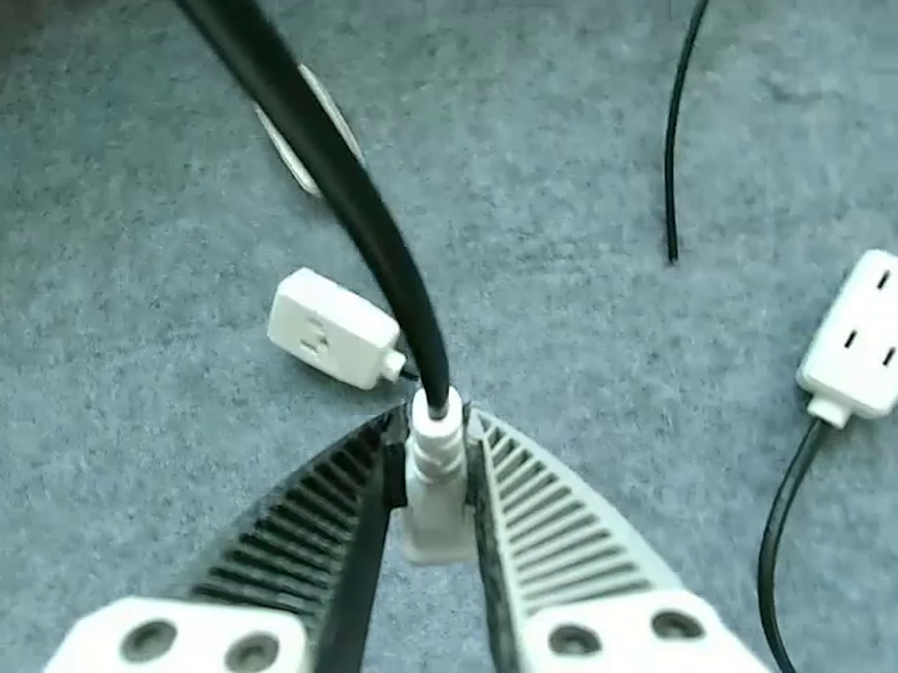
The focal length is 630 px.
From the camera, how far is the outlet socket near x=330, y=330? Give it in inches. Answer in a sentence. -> The outlet socket near x=330, y=330 lies at roughly 9.8 inches from the camera.
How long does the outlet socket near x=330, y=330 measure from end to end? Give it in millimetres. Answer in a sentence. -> Taking its longest dimension, the outlet socket near x=330, y=330 measures about 54 millimetres.
